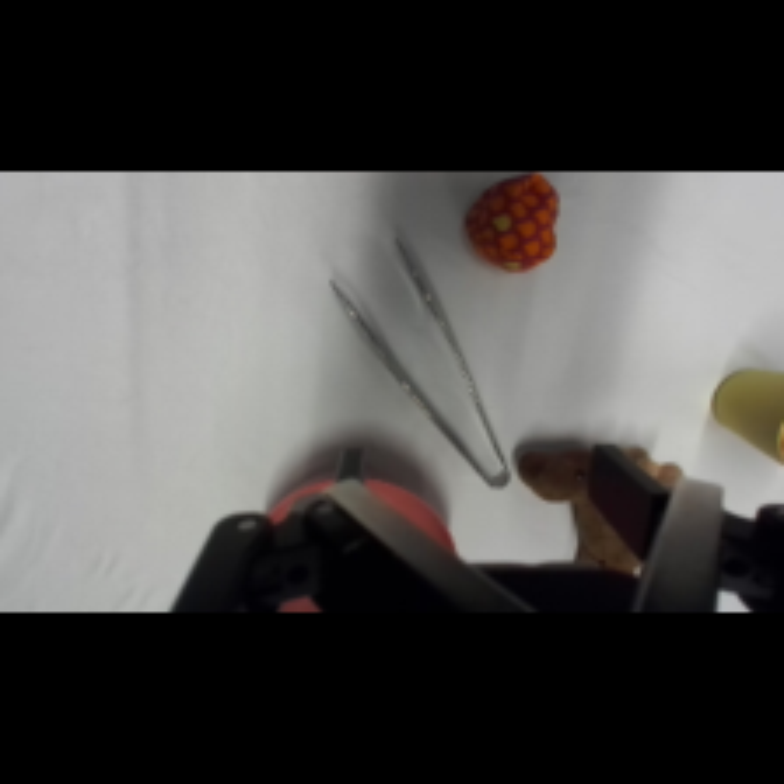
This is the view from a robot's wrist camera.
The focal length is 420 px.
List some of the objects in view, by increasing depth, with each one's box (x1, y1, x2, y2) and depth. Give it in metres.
red orange textured ball: [466, 175, 560, 273]; 0.296 m
metal tongs: [332, 238, 511, 490]; 0.349 m
yellow cylinder: [714, 371, 784, 462]; 0.350 m
brown plush toy: [518, 448, 682, 574]; 0.352 m

